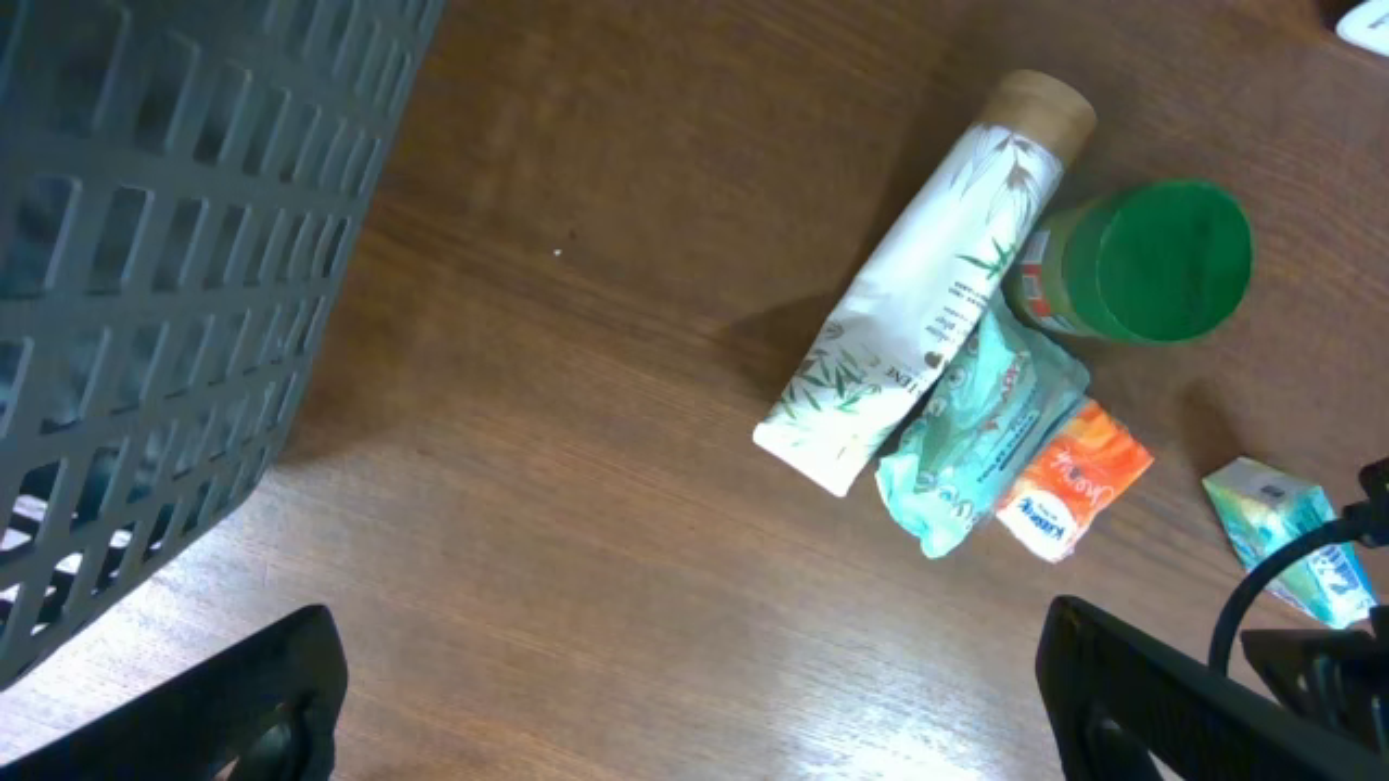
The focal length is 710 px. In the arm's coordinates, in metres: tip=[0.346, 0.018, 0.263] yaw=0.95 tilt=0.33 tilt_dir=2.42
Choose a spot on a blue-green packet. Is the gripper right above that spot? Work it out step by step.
Blue-green packet: pixel (1010, 389)
Spot straight below the gripper: (675, 391)
Error right in the picture ≈ 0.155 m
Error up in the picture ≈ 0.008 m
Picture right, in the arm's axes = (cos(yaw), sin(yaw)) = (cos(0.95), sin(0.95)) = (0.582, 0.813)
Picture up, in the arm's axes = (-sin(yaw), cos(yaw)) = (-0.813, 0.582)
Move = error right · picture right + error up · picture up = 0.155 · (0.582, 0.813) + 0.008 · (-0.813, 0.582) = (0.084, 0.131) m
New position = tip + move = (0.346, 0.018) + (0.084, 0.131) = (0.430, 0.149) m
Length of the move = √(0.084² + 0.131²) = 0.156 m
Lined up (within 0.02 m)? 0.156 ≥ 0.02, so no
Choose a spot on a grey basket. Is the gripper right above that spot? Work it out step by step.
Grey basket: pixel (200, 116)
Spot straight below the gripper: (675, 391)
Error right in the picture ≈ -0.119 m
Error up in the picture ≈ 0.089 m
Picture right, in the arm's axes = (cos(yaw), sin(yaw)) = (cos(0.95), sin(0.95)) = (0.582, 0.813)
Picture up, in the arm's axes = (-sin(yaw), cos(yaw)) = (-0.813, 0.582)
Move = error right · picture right + error up · picture up = -0.119 · (0.582, 0.813) + 0.089 · (-0.813, 0.582) = (-0.142, -0.045) m
New position = tip + move = (0.346, 0.018) + (-0.142, -0.045) = (0.204, -0.027) m
Length of the move = √((-0.142)² + (-0.045)²) = 0.149 m
Lined up (within 0.02 m)? 0.149 ≥ 0.02, so no
